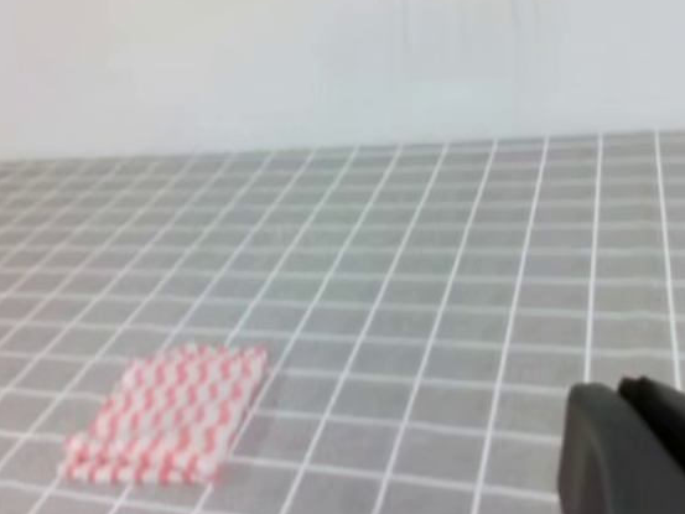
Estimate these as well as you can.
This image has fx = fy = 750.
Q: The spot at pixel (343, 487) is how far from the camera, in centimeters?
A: I'd say 36.9 centimeters.
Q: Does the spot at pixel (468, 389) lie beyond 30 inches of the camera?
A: no
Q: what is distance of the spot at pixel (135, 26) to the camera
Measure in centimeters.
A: Approximately 75.1 centimeters.
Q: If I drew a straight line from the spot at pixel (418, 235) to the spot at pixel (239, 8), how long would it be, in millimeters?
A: Roughly 298 millimeters.
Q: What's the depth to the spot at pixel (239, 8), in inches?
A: About 28.0 inches.
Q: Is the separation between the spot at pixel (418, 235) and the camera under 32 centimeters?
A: no
